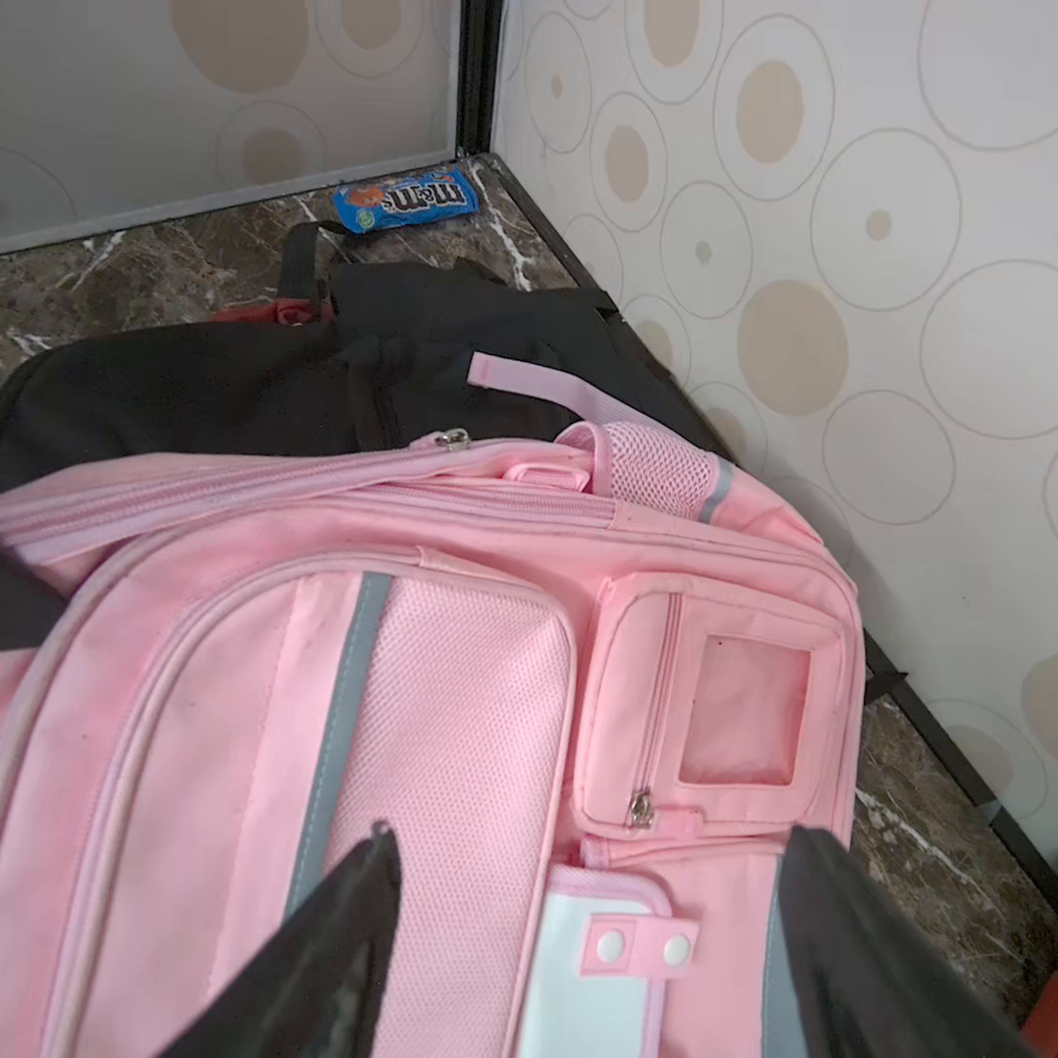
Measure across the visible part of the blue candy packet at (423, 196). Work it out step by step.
Actual span: about 13.0 cm
Edges: (338, 212), (472, 188)
Apparent span = sqrt((472 - 338)^2 + (212 - 188)^2) = 136 px
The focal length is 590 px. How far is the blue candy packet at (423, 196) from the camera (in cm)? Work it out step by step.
Distance = focal length * actual span / apparent span = 590 * 13.0 / 136 = 56.4 cm
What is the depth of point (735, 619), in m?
0.27
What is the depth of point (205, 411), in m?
0.34
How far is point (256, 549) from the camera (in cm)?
18.8
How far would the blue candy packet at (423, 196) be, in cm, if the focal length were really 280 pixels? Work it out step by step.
Distance = focal length * actual span / apparent span = 280 * 13.0 / 136 = 26.8 cm
